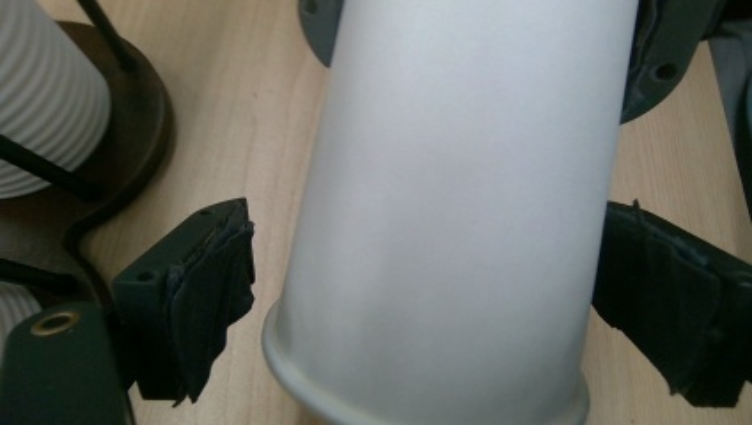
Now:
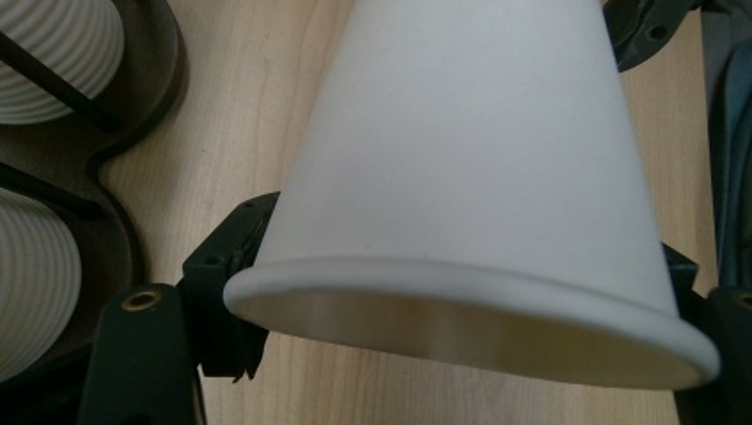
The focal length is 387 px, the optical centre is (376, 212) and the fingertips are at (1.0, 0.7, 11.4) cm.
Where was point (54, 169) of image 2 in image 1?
[31, 243]
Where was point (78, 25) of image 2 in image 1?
[57, 99]
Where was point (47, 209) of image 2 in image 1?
[16, 287]
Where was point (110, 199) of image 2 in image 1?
[88, 271]
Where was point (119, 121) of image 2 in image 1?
[101, 190]
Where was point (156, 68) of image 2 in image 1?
[141, 134]
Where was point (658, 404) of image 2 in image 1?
out of view
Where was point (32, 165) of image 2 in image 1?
[8, 242]
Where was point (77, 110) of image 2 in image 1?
[54, 183]
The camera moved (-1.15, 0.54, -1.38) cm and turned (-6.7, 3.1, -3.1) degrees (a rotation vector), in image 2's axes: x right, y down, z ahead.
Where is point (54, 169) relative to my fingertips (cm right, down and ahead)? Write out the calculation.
In image 1: (31, 243)
Lens distortion: small
Without the rotation = (31, 243) rotated by (6.7, -3.1, 3.1) degrees = (-9, 178)
Disparity in x = -9 − 54 = -63 px
Pixels from centre = -9 − 376 = -385 px
Depth = (focal length × move right − pixels from centre × move ahead) ÷ disparity = (387 × (-1.15) − (-385) × (-1.38)) ÷ (-63) = (-445.05 − 531.3) ÷ (-63) = -976.35 ÷ (-63) = 15.5 cm
Right of the camera ≈ -13.1 cm
Down from the camera ≈ -1.8 cm
Offset = (right, down, depth) − fingertips = (-13.1, -1.8, 15.5) − (1.0, 0.7, 11.4) = (-14.1, -2.5, 4.1) cm
Between the fingers? no
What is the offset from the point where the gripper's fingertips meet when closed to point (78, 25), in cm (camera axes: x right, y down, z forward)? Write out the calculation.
In image 1: (57, 99)
Lens distortion: small
Without the rotation = (57, 99) rotated by (6.7, -3.1, 3.1) degrees = (12, 21)
Disparity in x = 12 − 78 = -66 px
Pixels from centre = 12 − 376 = -364 px
Depth = (focal length × move right − pixels from centre × move ahead) ÷ disparity = (387 × (-1.15) − (-364) × (-1.38)) ÷ (-66) = (-445.05 − 502.32) ÷ (-66) = -947.37 ÷ (-66) = 14.4 cm
Right of the camera = (x − centre x) × depth ÷ focal length = (78 − 376) × 14.4 ÷ 387 = -11.1 cm
Down from the camera = (y − centre y) × depth ÷ focal length = (25 − 212) × 14.4 ÷ 387 = -7.0 cm
Offset = (right, down, depth) − fingertips = (-11.1, -7.0, 14.4) − (1.0, 0.7, 11.4) = (-12.1, -7.7, 3.0) cm
Between the fingers? no
